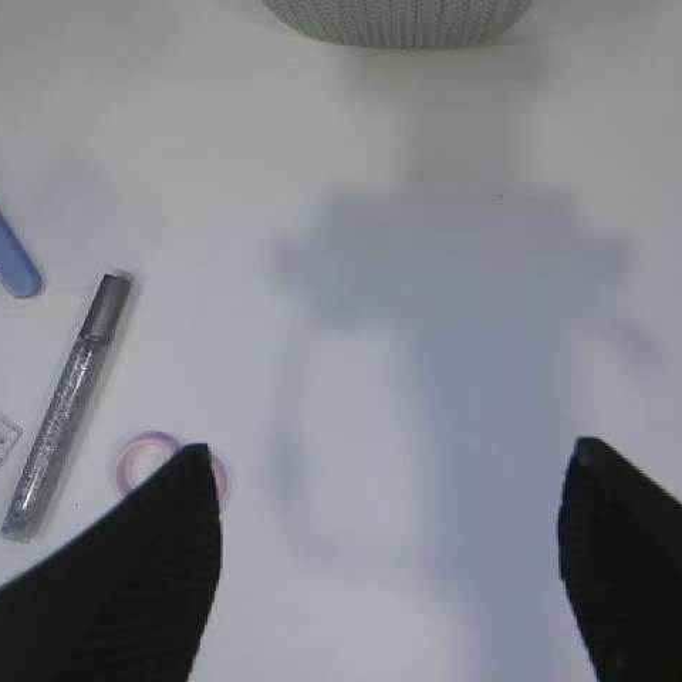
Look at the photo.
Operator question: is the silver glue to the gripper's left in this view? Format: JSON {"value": true}
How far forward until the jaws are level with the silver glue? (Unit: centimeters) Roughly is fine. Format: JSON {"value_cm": 19}
